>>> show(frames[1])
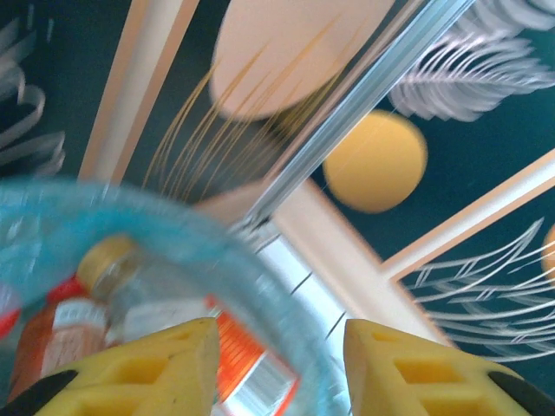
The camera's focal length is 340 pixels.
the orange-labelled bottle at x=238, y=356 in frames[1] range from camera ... 19.1 cm
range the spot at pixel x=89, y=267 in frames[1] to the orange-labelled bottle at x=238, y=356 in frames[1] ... 10.5 cm
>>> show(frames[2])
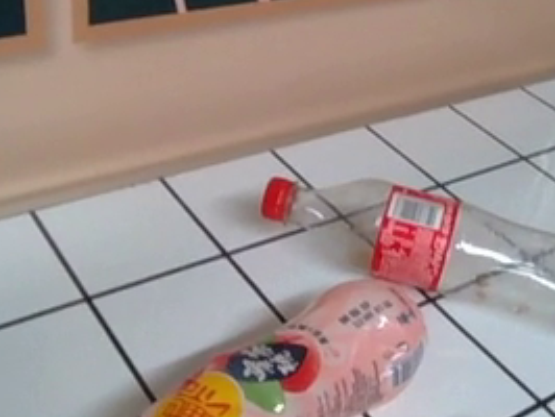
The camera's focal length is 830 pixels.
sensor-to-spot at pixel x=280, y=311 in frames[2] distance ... 52.7 cm
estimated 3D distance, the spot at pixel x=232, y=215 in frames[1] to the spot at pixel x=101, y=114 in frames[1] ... 45.5 cm
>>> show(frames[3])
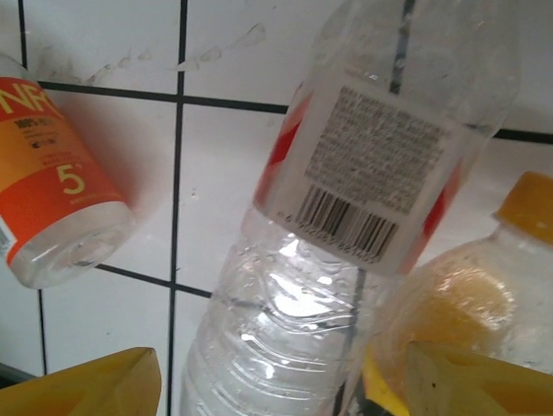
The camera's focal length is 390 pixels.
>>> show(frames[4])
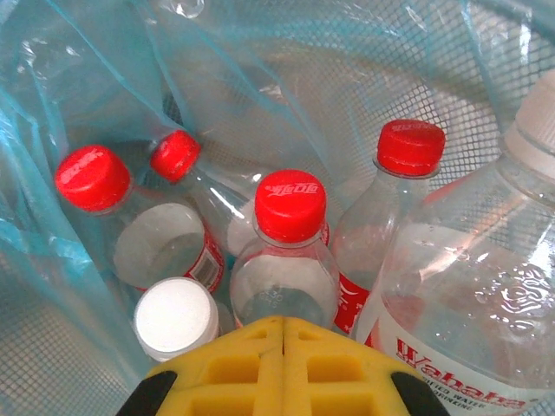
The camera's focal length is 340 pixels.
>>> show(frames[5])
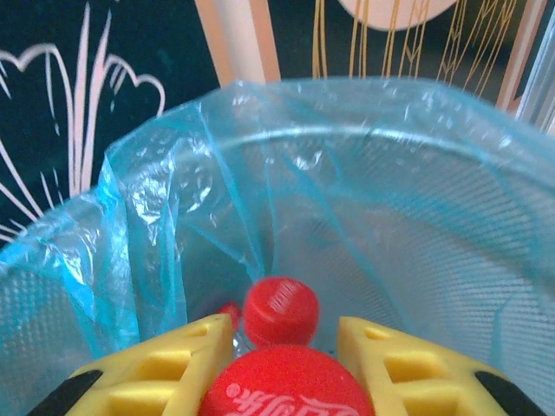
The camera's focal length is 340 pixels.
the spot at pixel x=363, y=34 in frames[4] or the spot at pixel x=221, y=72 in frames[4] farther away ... the spot at pixel x=221, y=72 in frames[4]
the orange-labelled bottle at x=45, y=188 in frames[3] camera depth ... 16.3 cm
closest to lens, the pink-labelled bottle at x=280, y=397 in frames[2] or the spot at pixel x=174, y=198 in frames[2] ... the pink-labelled bottle at x=280, y=397 in frames[2]
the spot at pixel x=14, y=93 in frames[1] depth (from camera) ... 16.7 cm
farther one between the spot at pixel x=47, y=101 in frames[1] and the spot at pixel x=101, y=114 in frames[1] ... the spot at pixel x=101, y=114 in frames[1]
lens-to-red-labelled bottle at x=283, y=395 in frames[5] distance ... 6.2 cm
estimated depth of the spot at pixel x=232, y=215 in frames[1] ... 66.7 cm
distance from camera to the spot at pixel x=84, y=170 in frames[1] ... 25.3 cm
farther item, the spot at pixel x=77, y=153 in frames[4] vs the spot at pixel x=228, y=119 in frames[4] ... the spot at pixel x=228, y=119 in frames[4]
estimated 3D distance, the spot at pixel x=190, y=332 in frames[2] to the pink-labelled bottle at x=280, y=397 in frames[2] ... 12.6 cm
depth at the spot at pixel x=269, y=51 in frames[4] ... 18.1 cm
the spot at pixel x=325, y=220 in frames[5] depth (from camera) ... 17.6 cm
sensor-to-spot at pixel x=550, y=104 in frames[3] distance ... 14.5 cm
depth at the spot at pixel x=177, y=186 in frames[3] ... 20.1 cm
